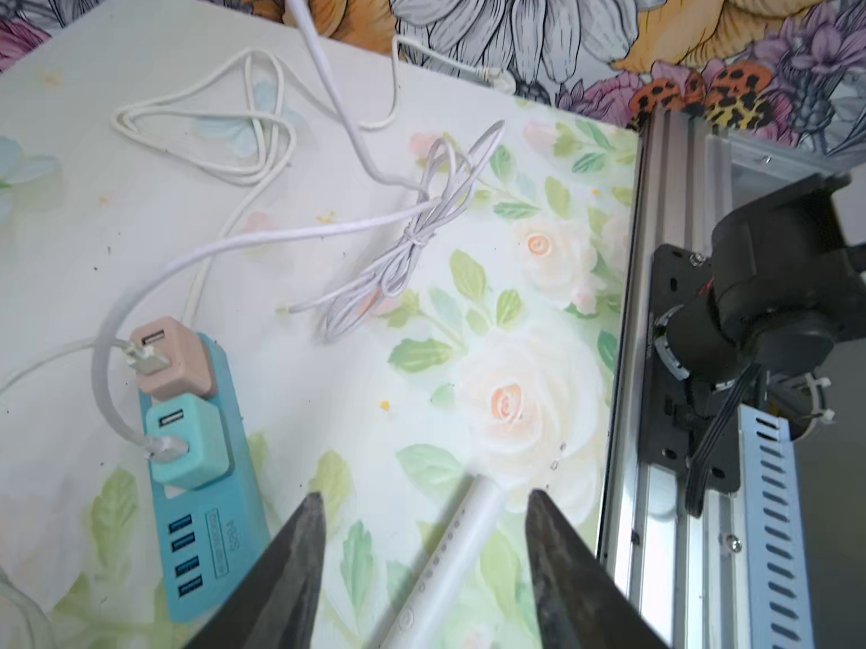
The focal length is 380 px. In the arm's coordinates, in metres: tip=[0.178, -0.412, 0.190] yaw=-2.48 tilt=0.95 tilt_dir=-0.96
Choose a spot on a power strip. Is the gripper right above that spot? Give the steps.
Power strip: pixel (214, 537)
Spot straight below the gripper: (411, 511)
Offset right in the image ≈ -0.116 m
Offset up in the image ≈ -0.012 m
Image right, in the arm's axes = (cos(yaw), sin(yaw)) = (cos(-2.48), sin(-2.48)) = (-0.789, -0.614)
Image up, in the arm's axes = (-sin(yaw), cos(yaw)) = (0.614, -0.789)
Move = offset right × image right + offset up × image up = -0.116 × (-0.789, -0.614) + (-0.012) × (0.614, -0.789) = (0.084, 0.081) m
Target = tip + move = (0.178, -0.412) + (0.084, 0.081) = (0.262, -0.331) m
Distance to move = √(0.084² + 0.081²) = 0.117 m
Lined up (within 0.02 m)? 0.117 ≥ 0.02, so no
